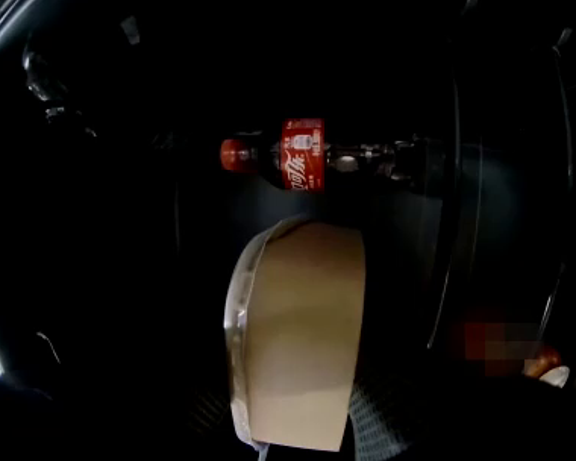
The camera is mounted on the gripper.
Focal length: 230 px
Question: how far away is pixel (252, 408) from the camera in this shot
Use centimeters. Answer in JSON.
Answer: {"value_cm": 8}

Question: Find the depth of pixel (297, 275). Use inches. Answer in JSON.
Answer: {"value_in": 3}

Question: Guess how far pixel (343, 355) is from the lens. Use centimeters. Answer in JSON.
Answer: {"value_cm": 8}

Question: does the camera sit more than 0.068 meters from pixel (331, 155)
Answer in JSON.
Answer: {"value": true}

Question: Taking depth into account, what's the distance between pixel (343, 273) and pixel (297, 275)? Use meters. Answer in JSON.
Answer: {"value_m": 0.02}

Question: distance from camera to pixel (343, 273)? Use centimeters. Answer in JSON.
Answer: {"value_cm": 9}

